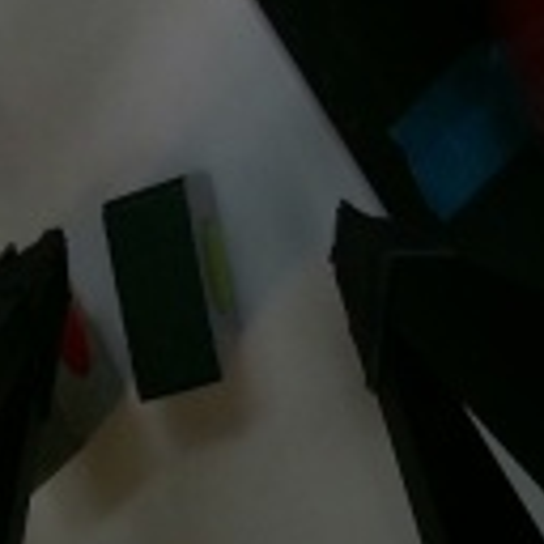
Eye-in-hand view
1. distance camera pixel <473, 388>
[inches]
3.9
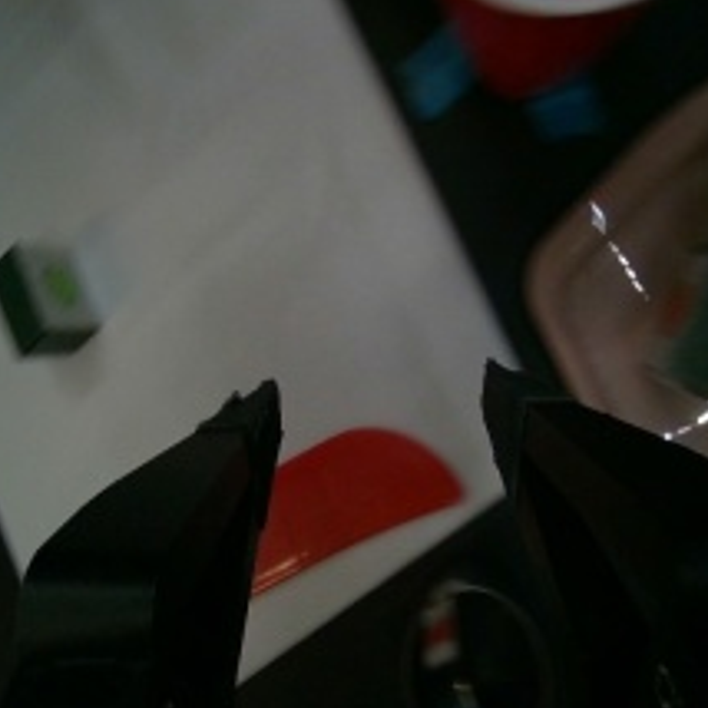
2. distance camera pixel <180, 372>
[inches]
10.5
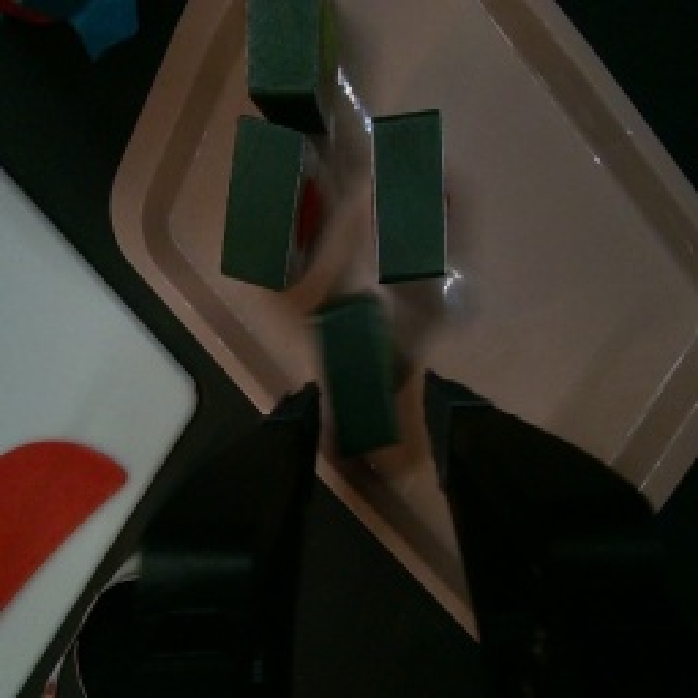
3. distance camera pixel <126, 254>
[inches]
6.2
